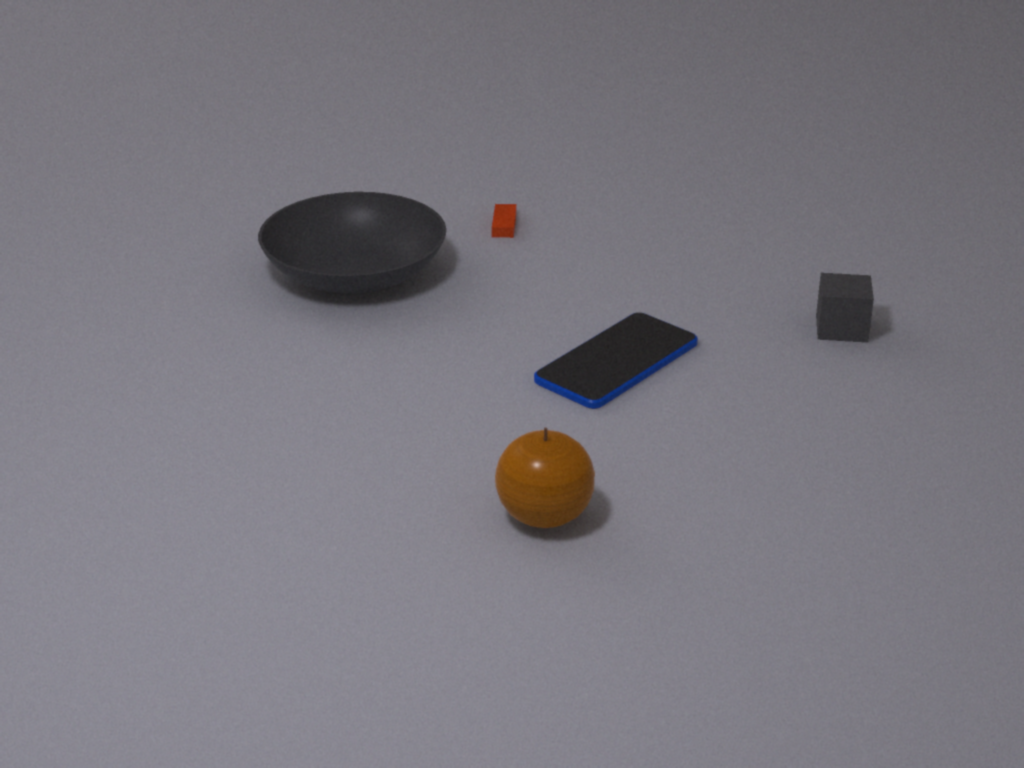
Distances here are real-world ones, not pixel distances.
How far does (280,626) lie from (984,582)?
47.6cm

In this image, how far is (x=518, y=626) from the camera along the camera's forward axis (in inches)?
43.31

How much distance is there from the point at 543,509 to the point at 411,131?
2.442 feet

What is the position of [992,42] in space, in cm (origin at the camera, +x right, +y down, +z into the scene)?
(58.2, -41.4, 202.7)

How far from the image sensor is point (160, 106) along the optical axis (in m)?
1.857

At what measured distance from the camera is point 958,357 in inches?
54.86

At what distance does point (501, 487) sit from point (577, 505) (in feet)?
0.179

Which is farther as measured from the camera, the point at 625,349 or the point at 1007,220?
the point at 1007,220

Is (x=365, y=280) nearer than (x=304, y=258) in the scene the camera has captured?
Yes

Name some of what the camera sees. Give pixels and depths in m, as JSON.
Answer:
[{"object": "phone", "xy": [615, 360], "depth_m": 1.374}, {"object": "bowl", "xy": [352, 240], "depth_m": 1.562}]

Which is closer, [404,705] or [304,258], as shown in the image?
[404,705]

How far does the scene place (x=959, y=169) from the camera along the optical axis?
5.621 ft

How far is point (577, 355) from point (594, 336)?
0.115ft

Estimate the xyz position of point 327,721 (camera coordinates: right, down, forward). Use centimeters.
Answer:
(-11.3, 20.7, 102.4)

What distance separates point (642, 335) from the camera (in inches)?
55.45

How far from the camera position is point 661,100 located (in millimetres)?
1871

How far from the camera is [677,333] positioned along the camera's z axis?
1.411 metres

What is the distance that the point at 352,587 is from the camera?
3.723 feet
